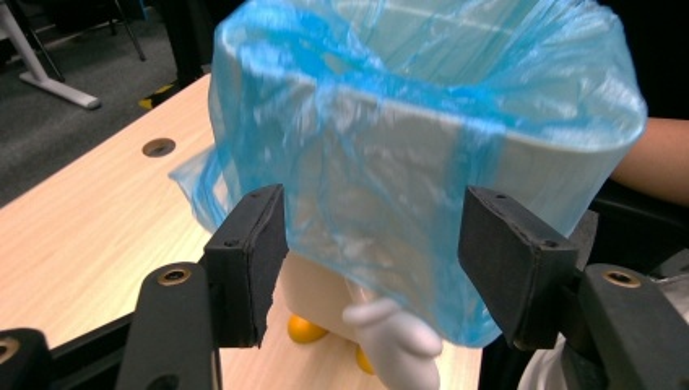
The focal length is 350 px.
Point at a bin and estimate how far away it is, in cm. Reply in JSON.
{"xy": [423, 147], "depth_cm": 11.6}
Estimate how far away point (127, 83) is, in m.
1.84
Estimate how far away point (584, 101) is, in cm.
13.3
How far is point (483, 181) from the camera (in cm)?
11.1
